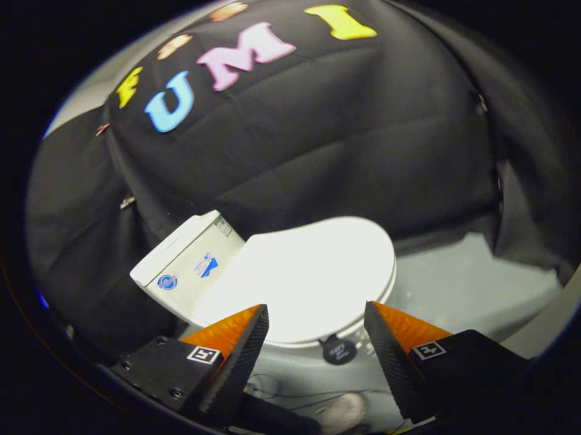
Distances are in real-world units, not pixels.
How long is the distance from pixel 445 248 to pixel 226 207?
0.954 meters

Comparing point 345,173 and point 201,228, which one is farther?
point 345,173

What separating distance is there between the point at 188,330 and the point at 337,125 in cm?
155.5

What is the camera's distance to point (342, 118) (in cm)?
54.1

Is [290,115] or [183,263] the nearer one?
[183,263]

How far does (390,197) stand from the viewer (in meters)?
0.647

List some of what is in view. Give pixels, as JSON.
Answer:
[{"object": "small black round tag", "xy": [339, 350]}]

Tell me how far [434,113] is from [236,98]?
0.680m

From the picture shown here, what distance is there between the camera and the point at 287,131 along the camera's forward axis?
613 millimetres

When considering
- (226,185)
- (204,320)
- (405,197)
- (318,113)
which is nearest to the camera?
(204,320)

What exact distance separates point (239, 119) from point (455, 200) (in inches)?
34.79

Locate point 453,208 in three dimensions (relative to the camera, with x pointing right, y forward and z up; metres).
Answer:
(0.635, 0.587, 0.052)

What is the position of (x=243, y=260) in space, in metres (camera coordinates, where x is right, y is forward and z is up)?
(-0.131, 0.523, -0.132)

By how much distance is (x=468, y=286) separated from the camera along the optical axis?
41.3 centimetres

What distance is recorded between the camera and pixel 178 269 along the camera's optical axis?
0.446m

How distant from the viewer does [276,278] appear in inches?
15.01

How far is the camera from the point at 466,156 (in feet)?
1.510

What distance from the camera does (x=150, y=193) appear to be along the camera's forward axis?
3.205 feet
